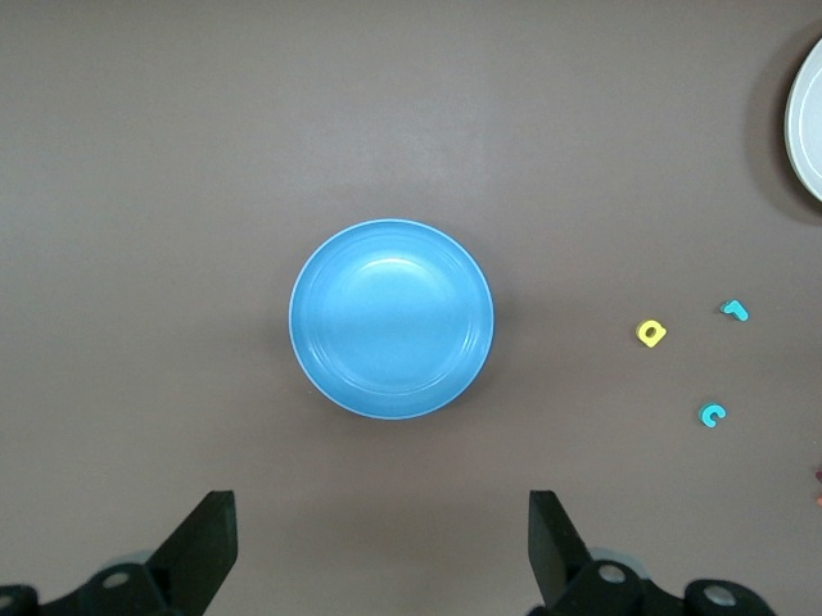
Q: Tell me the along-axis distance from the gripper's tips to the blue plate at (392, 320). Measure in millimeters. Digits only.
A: 338
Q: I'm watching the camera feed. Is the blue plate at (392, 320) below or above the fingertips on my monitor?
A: above
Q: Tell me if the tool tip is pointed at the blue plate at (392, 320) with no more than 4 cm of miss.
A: yes
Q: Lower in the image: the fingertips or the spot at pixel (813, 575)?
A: the spot at pixel (813, 575)
